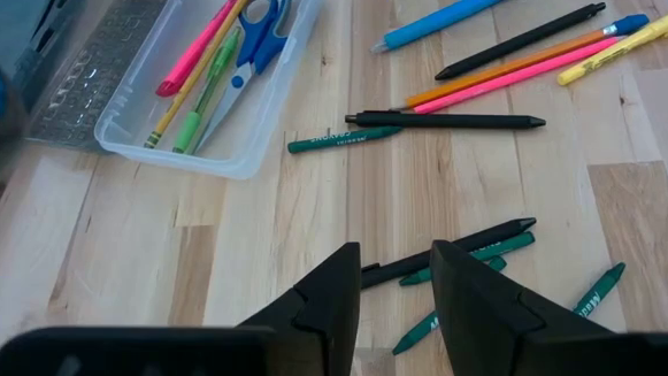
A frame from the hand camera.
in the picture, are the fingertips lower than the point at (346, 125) Yes
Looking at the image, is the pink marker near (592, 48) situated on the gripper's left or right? Right
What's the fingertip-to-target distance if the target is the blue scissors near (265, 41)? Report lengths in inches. 11.2 inches
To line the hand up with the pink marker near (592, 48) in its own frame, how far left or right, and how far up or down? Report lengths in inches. 6.4 inches right / 2.5 inches up
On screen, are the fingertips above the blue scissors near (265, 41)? No
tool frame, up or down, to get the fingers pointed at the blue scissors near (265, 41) Up
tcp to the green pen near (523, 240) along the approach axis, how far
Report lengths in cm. 11.1 centimeters
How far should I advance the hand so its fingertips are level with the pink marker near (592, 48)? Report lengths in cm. 20.2 centimeters
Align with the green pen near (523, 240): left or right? Right
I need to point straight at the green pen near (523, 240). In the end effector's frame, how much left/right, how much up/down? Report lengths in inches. 3.5 inches right / 2.0 inches down
